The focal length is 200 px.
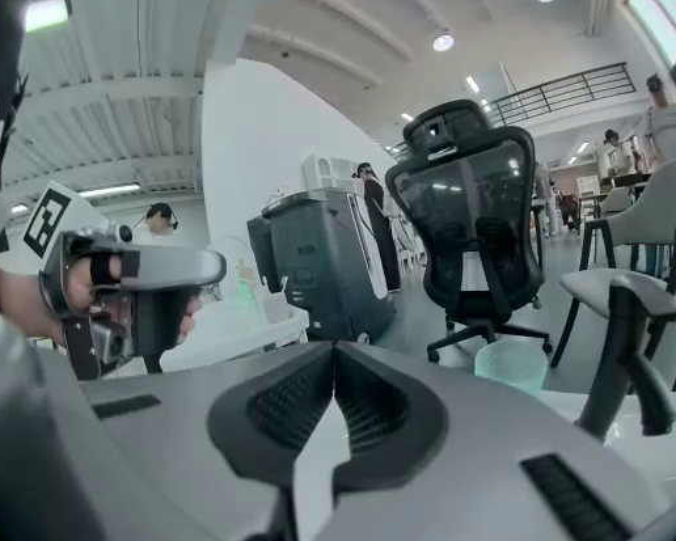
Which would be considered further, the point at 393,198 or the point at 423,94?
the point at 423,94

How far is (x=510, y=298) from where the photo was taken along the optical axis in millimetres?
601

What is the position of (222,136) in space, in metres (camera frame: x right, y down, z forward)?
(-0.823, -0.915, 1.084)

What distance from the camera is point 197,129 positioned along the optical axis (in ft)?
6.027

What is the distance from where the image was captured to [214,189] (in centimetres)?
110.4

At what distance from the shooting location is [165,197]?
116.60 inches

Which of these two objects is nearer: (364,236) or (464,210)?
(464,210)

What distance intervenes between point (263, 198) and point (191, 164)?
190.9 cm

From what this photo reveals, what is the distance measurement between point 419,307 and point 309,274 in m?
1.142

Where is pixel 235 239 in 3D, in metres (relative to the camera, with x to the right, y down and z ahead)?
(-0.656, -0.190, 1.168)

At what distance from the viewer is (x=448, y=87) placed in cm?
377.5

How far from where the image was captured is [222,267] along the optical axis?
0.476 ft

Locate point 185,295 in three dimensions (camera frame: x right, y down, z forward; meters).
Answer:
(-0.130, 0.024, 0.147)

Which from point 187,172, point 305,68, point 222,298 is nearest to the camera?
point 222,298

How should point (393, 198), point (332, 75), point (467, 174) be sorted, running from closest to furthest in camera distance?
point (467, 174), point (393, 198), point (332, 75)

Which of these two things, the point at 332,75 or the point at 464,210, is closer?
the point at 464,210

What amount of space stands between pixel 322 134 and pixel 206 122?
6.753 ft

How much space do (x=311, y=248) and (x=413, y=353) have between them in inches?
33.45

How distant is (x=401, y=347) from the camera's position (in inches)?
46.16

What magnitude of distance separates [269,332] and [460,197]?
2.527 feet

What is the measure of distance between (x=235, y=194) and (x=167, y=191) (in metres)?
3.322

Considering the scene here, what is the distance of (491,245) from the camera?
0.610m

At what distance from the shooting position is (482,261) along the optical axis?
1.993 ft
